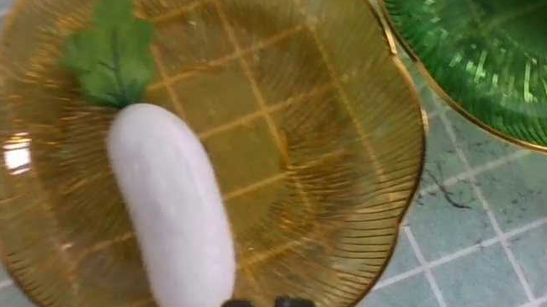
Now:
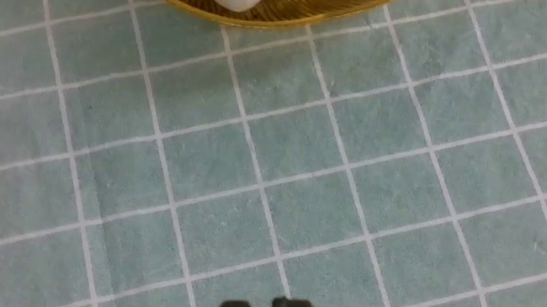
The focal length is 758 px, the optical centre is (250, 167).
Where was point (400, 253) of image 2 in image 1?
out of view
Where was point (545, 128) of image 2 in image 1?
out of view
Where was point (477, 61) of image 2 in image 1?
out of view
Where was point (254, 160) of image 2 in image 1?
out of view
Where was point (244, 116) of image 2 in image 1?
out of view
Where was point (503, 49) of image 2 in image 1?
out of view
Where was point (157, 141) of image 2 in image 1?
out of view
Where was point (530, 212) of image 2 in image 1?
out of view
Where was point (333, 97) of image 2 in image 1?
out of view
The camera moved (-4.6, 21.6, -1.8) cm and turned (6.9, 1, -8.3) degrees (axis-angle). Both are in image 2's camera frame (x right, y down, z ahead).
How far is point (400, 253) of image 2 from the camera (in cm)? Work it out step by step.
In image 1: out of view, so can't triangulate
Depth by eye ≈ 39.3 cm
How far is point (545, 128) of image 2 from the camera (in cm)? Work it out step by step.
In image 1: out of view, so can't triangulate
Depth by eye ≈ 41.9 cm
